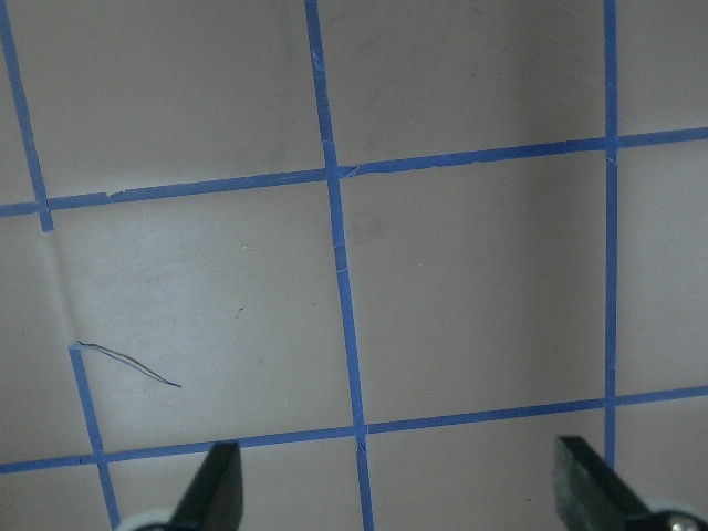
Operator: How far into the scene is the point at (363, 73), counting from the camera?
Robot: The camera's distance to the point at (363, 73) comes out to 418 mm.
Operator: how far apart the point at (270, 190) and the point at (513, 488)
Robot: The vector from the point at (270, 190) to the point at (513, 488) has a length of 368 mm.
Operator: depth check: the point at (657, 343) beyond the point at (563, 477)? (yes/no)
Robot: yes
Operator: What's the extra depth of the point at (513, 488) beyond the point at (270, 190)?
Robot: The point at (513, 488) is more remote from the camera than the point at (270, 190) by 67 mm.
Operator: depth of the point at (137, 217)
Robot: Seen from the camera, the point at (137, 217) lies at a depth of 438 mm.
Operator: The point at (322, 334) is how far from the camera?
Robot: Measured from the camera, the point at (322, 334) is 465 mm away.
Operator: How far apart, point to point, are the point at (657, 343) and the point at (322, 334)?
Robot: Going straight from the point at (657, 343) to the point at (322, 334) covers 310 mm.
